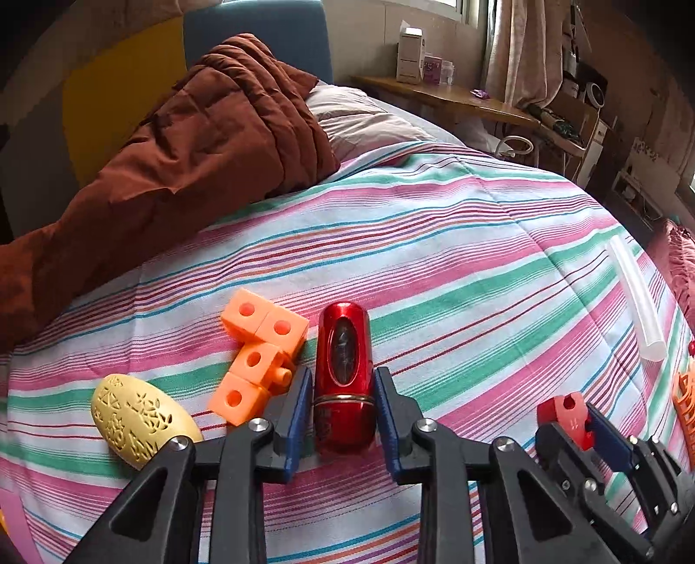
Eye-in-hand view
Between the shiny red cylinder near <343, 386> and the brown quilt near <235, 136>, the one closer to the camera is the shiny red cylinder.
Looking through the camera, the yellow carved egg near <136, 418> is about 8.3 cm away.
To fit around the shiny red cylinder near <343, 386>, the fingers should spread 2.4 cm.
In this image, the depth of the striped bedspread near <478, 267> is roughly 16.8 cm.
In the real scene, the yellow carved egg near <136, 418> and the brown quilt near <235, 136> are separated by 21.3 cm, point to point.
